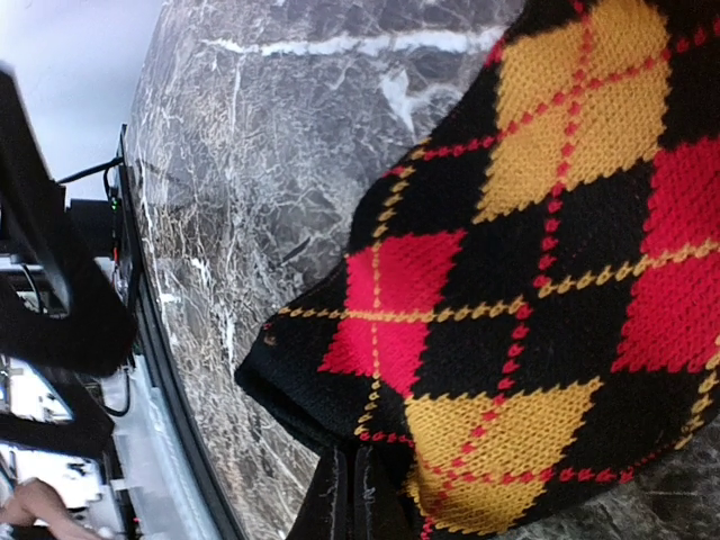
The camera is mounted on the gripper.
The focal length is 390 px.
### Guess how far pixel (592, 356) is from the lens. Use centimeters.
The camera is 5.3 cm from pixel (592, 356).

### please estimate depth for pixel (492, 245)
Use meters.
Depth: 0.067 m.

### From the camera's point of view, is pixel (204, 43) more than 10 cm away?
yes

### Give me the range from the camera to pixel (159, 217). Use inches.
Depth: 10.3 in.

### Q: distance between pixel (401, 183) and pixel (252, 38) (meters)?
About 0.130 m.

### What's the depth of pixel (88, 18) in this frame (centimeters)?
35.4 cm or so.

